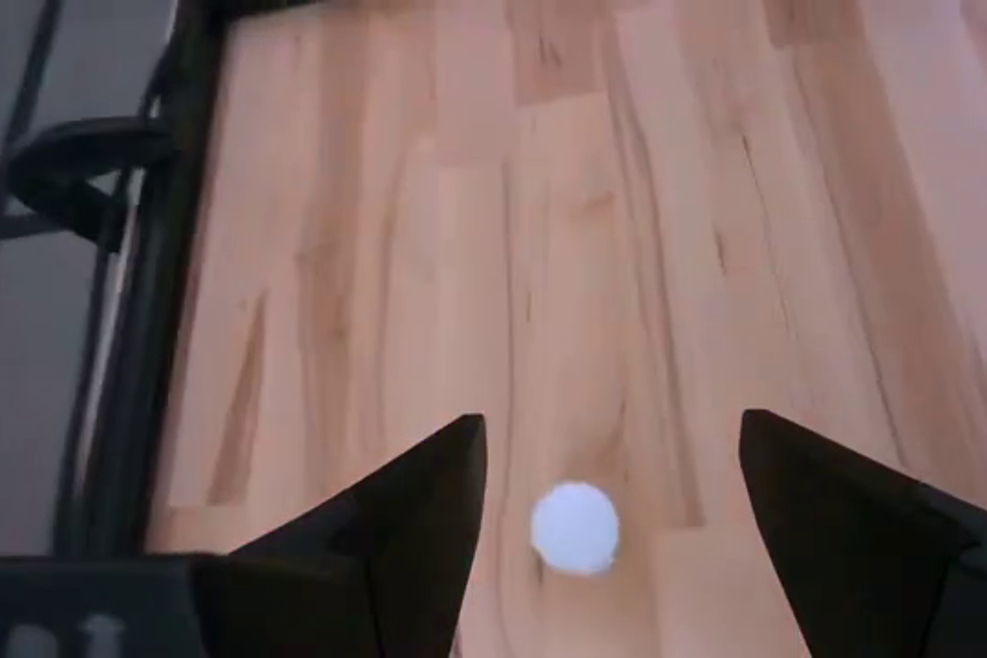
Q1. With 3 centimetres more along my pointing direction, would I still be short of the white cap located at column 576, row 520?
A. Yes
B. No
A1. A

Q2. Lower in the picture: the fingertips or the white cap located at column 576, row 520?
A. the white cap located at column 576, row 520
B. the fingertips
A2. A

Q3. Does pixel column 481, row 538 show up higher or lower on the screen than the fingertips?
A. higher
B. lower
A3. B

